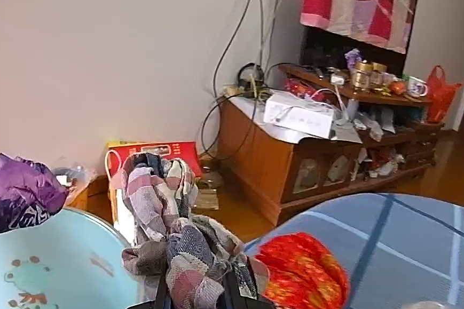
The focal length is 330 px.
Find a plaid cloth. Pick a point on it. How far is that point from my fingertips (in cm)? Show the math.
Where the fingertips would meet: pixel (194, 286), depth: about 12.9 cm
Plaid cloth: pixel (198, 251), depth: about 11.5 cm
Ahead = object depth - fingertip depth = 11.5 - 12.9 = -1.4 cm
Right of the fingertips: about 0.1 cm
Down from the fingertips: about -1.7 cm
Distance = sqrt(ahead^2 + right^2 + down^2) = sqrt((-1.4)^2 + 0.1^2 + (-1.7)^2) = 2.2 cm
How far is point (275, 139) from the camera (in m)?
1.18
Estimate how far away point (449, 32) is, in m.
2.04
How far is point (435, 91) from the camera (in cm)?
149.6
